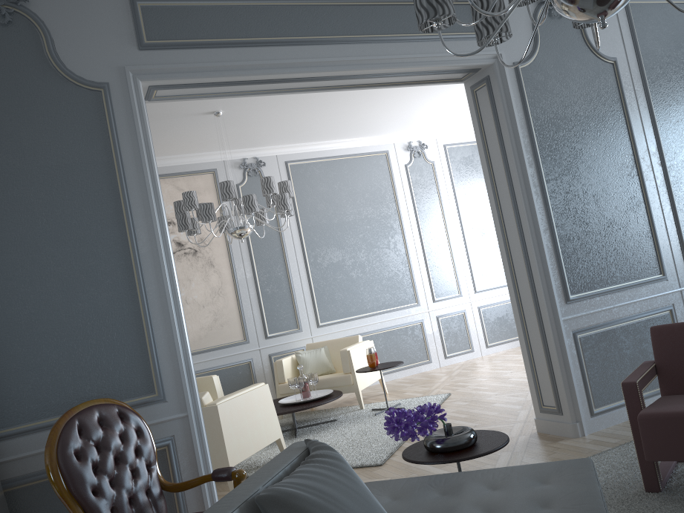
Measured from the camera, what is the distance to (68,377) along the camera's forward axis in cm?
273

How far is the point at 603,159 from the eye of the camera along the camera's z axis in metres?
4.06

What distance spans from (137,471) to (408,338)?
5.15 m

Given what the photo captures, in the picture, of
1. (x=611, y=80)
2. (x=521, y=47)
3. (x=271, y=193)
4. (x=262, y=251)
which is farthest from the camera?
(x=262, y=251)

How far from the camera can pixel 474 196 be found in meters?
8.09

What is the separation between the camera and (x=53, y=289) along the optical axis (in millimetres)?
2747

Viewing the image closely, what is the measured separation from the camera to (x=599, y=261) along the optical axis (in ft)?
12.9

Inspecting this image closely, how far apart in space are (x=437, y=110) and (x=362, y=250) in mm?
1721

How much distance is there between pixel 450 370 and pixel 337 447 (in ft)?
9.63

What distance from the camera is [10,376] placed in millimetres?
2640

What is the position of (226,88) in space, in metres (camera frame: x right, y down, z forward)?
(-0.59, -0.86, 3.35)

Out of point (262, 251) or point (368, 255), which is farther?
point (368, 255)

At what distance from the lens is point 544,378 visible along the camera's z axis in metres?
3.87

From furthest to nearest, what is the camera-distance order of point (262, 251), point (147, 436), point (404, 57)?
1. point (262, 251)
2. point (404, 57)
3. point (147, 436)

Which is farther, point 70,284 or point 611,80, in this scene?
point 611,80

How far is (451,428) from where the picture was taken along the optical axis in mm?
2528

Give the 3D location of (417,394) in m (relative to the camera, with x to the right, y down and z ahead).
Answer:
(0.69, 1.28, 6.11)

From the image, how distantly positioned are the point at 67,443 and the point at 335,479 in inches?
51.6

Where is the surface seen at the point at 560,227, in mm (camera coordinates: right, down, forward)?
(1272, -169, 3854)

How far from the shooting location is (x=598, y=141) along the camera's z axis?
13.3 ft

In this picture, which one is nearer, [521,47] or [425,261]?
[521,47]

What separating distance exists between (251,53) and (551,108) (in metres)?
1.84

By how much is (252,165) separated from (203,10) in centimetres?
384
